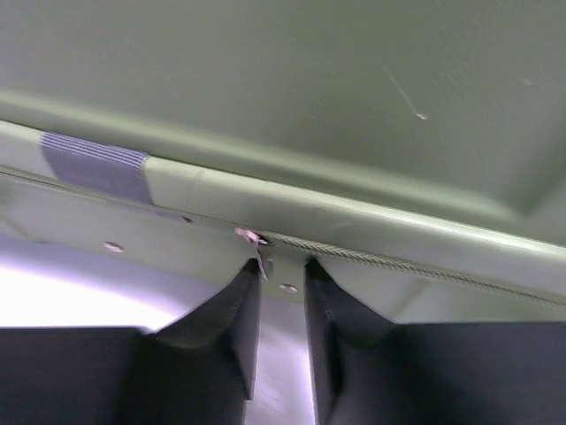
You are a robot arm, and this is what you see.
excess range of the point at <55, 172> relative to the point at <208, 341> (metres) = 0.039
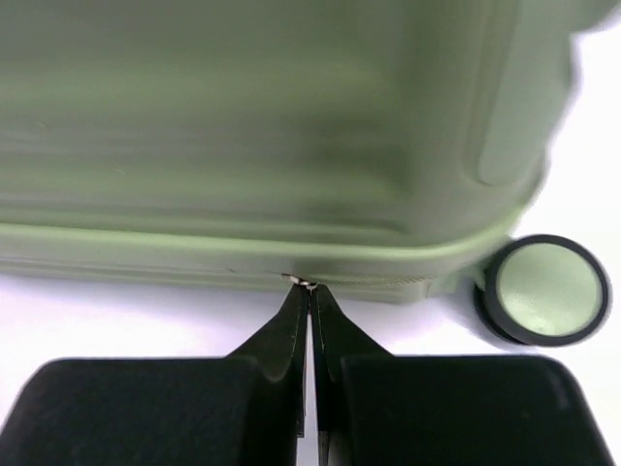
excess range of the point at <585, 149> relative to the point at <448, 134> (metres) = 0.182
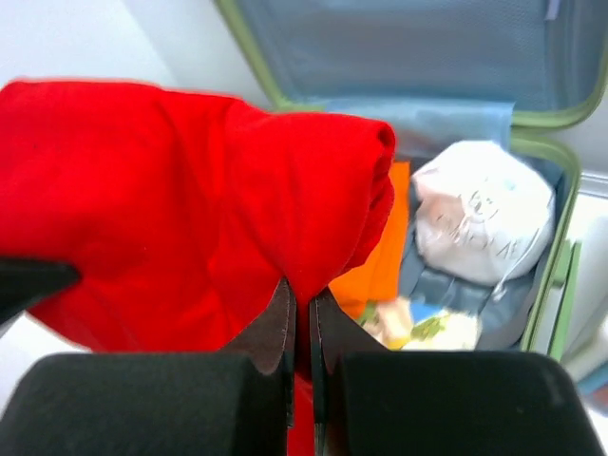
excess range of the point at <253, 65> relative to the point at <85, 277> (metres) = 0.329
